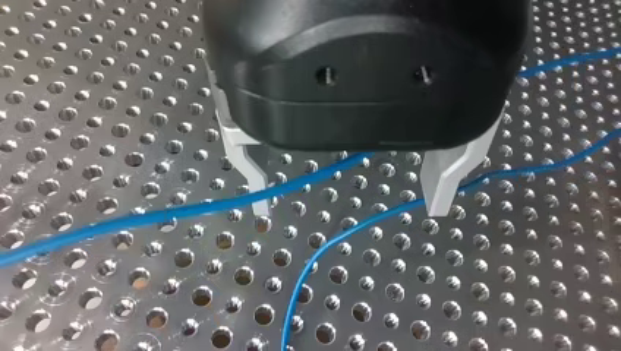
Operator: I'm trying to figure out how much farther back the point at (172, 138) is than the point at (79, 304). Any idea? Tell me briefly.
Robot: 0.051 metres.
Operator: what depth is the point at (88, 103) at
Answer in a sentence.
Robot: The camera is 0.237 metres from the point at (88, 103).
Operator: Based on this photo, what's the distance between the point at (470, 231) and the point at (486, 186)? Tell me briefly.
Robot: Around 0.035 metres, point to point.
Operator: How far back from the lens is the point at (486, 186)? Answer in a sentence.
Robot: I'd estimate 0.260 metres.
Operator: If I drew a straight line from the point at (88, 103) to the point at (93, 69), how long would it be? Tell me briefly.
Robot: 0.025 metres or so.
